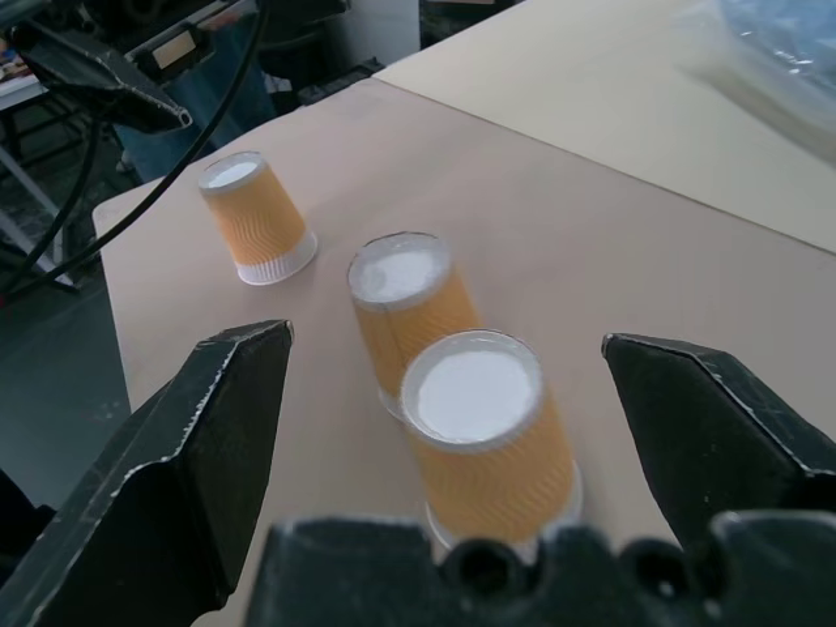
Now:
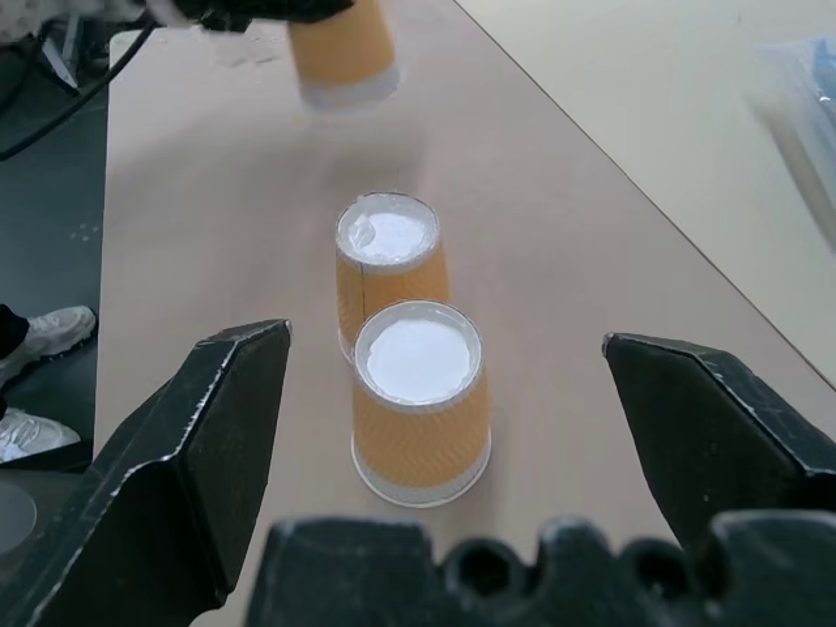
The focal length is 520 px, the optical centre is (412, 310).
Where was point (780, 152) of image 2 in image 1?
[731, 98]
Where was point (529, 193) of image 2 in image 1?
[515, 210]
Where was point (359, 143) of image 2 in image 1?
[342, 221]
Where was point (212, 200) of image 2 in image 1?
[221, 315]
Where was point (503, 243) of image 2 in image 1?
[508, 260]
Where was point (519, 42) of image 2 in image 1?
[455, 94]
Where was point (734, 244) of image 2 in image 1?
[727, 187]
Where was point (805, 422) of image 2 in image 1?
on the gripper
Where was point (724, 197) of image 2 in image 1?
[698, 152]
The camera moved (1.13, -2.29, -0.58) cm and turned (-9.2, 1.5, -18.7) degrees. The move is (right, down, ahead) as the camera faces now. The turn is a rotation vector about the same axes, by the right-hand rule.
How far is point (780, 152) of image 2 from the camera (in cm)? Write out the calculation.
Same point in image 1: (731, 98)
Lens distortion: small
Corrected for the turn = (731, 98) rotated by (9.2, -1.5, 18.7) degrees = (799, 121)
Shift in y = 121 - 152 = -31 px
Pixels from centre = 121 - 310 = -189 px
Depth = (focal length · move down - pixels from centre · move ahead) / shift = (520 · (-2.29) - (-189) · (-0.58)) / (-31) = (-1190.8 - 109.62) / (-31) = -1300.42 / (-31) = 41.9 cm
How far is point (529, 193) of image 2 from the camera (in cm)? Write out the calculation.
Same point in image 1: (515, 210)
Lens distortion: small
Corrected for the turn = (515, 210) rotated by (9.2, -1.5, 18.7) degrees = (546, 161)
Shift in y = 161 - 193 = -32 px
Pixels from centre = 161 - 310 = -149 px
Depth = (focal length · move down - pixels from centre · move ahead) / shift = (520 · (-2.29) - (-149) · (-0.58)) / (-32) = (-1190.8 - 86.42) / (-32) = -1277.22 / (-32) = 39.9 cm
